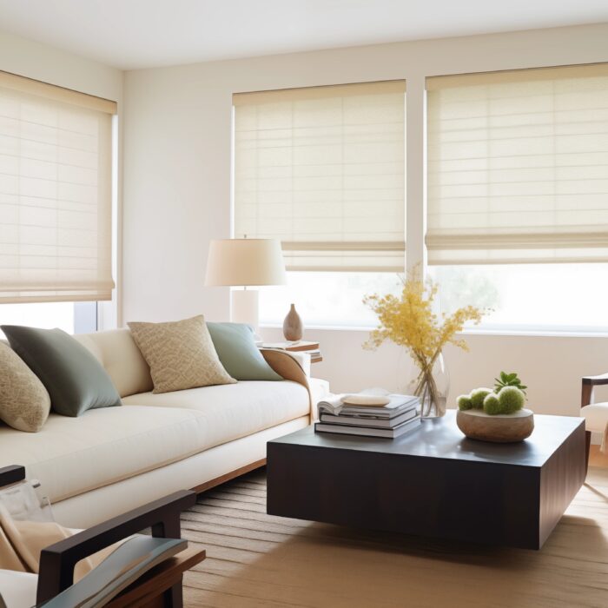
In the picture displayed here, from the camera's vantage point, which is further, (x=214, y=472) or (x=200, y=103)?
(x=200, y=103)

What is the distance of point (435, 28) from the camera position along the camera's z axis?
5.80 meters

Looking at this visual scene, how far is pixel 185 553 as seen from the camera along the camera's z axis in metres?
1.80

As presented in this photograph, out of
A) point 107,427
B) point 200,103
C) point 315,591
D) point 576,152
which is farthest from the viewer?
point 200,103

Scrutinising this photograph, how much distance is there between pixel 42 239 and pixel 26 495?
435 centimetres

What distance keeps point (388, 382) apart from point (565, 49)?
9.03 ft

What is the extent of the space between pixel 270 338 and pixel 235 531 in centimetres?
317

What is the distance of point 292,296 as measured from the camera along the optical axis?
6.69 m

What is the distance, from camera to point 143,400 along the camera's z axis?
4098mm

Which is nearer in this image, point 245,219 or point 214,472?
point 214,472

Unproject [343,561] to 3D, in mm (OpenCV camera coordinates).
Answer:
(153, 996, 3119)

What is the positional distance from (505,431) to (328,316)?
3.33m

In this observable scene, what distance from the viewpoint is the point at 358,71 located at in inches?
247

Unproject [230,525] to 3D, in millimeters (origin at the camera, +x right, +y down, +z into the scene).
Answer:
(-324, 981, 3566)

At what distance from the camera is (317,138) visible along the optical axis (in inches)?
254

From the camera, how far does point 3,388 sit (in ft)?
10.5

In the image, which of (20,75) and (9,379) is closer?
(9,379)

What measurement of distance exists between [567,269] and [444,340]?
95.2 inches

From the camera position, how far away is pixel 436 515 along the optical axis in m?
3.09

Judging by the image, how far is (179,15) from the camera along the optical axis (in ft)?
18.4

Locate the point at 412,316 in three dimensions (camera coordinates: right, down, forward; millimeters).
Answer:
(522, 61, 3895)

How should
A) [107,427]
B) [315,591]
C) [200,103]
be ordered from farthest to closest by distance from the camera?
[200,103] > [107,427] > [315,591]

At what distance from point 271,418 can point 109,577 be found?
2.77m
